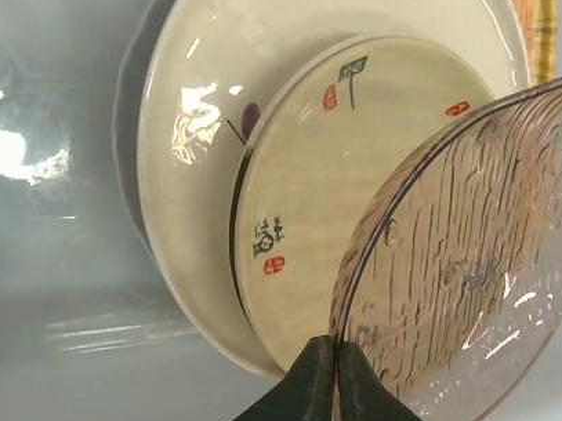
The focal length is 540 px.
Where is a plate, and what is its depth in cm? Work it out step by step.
Pixel: (370, 101)
Endpoints: (241, 301), (425, 40)
Apparent size = √((425 - 241)² + (301 - 40)²) = 319 px
True size ≈ 12.7 cm
Depth = focal length · true size / apparent size = 540 · 12.7 / 319 = 21.5 cm
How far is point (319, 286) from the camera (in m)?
0.23
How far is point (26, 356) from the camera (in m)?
0.24
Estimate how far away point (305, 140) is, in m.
0.20
